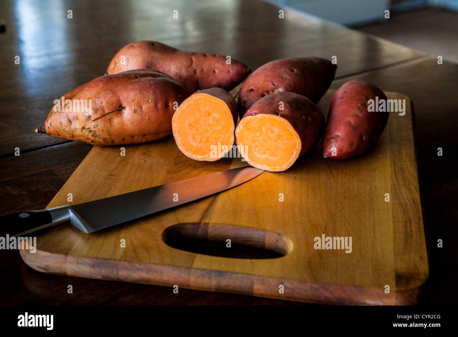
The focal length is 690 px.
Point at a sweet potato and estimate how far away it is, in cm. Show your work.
Position in the image: (117, 109)
Endpoints: (36, 129), (186, 95)
Size in pixels = √((186 − 36)² + (129 − 95)²) = 154 px
Actual size ≈ 14.6 cm
Distance from the camera = focal length × actual size / size in pixels = 690 × 14.6 / 154 = 65.4 cm
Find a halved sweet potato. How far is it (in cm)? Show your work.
Position in the image: (278, 130)
Endpoints: (241, 153), (317, 106)
Size in pixels = √((317 − 241)² + (153 − 106)²) = 89 px
Actual size ≈ 8.1 cm
Distance from the camera = focal length × actual size / size in pixels = 690 × 8.1 / 89 = 62.8 cm
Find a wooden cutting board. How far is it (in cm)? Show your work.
Position in the image: (259, 225)
Endpoints: (23, 252), (421, 222)
Size in pixels = √((421 − 23)² + (252 − 222)²) = 399 px
Actual size ≈ 32.4 cm
Distance from the camera = focal length × actual size / size in pixels = 690 × 32.4 / 399 = 56.0 cm
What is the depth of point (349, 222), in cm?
56.4
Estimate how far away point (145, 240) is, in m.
0.543
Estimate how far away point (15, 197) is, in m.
0.601
